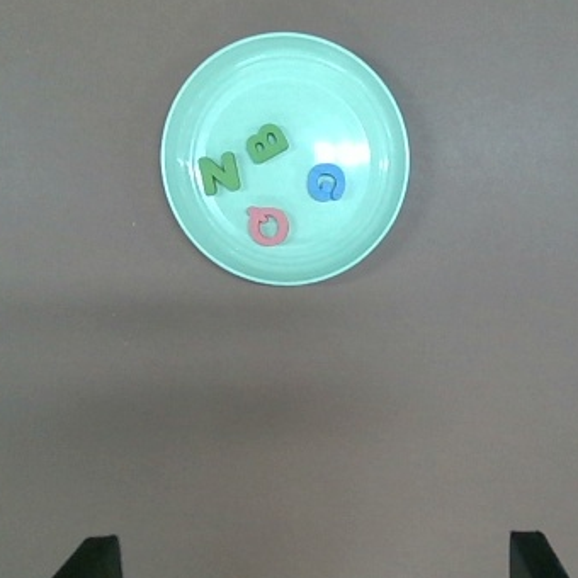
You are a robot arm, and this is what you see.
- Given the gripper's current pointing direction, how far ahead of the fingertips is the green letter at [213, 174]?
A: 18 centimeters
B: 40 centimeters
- B
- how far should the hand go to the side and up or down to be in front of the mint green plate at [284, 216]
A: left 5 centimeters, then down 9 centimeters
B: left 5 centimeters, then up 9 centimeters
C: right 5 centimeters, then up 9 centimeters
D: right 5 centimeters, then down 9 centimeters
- B
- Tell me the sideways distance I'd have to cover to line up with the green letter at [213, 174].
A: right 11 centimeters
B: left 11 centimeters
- B
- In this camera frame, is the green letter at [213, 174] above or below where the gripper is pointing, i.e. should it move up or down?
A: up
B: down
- A
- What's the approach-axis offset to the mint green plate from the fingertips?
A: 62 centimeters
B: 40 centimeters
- B
